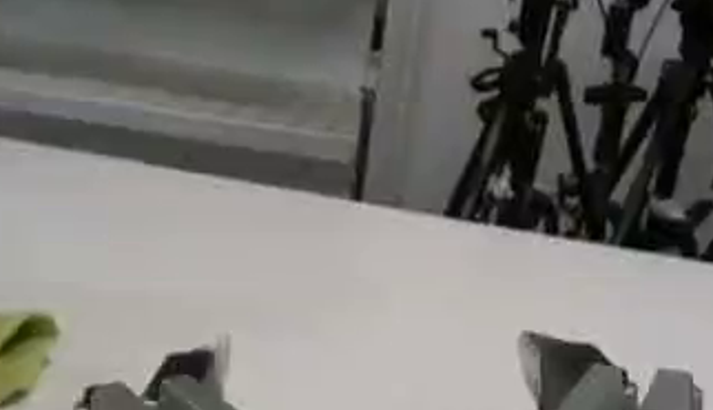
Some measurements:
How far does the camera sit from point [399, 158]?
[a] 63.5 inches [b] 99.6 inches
[a]
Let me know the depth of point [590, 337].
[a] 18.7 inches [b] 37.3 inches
[a]
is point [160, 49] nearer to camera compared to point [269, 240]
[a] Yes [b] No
[b]
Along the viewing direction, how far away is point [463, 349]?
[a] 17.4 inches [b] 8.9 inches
[a]
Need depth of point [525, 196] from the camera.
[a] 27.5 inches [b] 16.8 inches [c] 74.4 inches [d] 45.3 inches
[d]
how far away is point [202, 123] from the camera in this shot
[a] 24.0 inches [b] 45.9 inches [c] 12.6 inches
[b]
